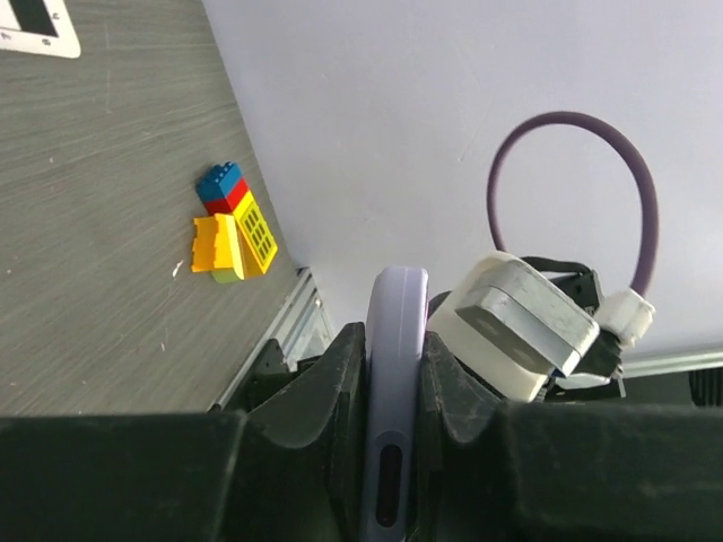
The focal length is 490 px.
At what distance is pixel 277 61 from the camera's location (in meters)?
0.73

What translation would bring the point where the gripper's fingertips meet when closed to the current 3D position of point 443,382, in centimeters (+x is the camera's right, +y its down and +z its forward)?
(0.8, 0.3, -5.6)

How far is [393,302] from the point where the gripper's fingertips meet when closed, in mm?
34

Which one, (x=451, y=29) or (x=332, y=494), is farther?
(x=451, y=29)

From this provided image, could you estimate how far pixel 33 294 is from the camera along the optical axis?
0.38 m

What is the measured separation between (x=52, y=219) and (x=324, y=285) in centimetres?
51.8

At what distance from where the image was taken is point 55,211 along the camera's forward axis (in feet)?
1.34

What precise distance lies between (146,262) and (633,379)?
35.62 inches

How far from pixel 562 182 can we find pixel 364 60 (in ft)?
1.16

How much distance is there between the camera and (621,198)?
73.5 cm

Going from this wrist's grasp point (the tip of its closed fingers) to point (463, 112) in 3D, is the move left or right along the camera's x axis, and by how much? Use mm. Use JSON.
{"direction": "right", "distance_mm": 147}

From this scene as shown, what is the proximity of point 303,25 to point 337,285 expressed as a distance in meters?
0.42

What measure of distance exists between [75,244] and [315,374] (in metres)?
0.40

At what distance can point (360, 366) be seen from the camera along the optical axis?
0.362ft

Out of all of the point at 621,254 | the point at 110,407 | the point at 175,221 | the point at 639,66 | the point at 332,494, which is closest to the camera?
the point at 332,494

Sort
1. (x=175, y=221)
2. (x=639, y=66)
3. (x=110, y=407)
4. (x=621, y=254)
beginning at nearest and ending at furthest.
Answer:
(x=110, y=407)
(x=175, y=221)
(x=639, y=66)
(x=621, y=254)

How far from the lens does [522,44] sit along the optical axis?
671mm

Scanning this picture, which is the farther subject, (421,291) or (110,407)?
(110,407)

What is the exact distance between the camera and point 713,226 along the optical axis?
0.73m

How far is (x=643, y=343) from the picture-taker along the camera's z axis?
830mm

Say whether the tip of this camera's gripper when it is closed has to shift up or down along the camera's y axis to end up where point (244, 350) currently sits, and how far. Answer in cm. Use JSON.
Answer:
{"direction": "down", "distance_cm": 8.5}

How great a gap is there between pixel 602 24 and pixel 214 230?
584mm

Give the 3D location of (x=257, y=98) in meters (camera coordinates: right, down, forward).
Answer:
(-0.160, -0.265, 0.763)

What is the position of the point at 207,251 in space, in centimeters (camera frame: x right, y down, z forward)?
(-17.7, -2.3, 57.5)

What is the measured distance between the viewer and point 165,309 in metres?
0.51

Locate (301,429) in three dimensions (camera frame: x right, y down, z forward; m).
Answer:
(-0.009, 0.023, 0.070)
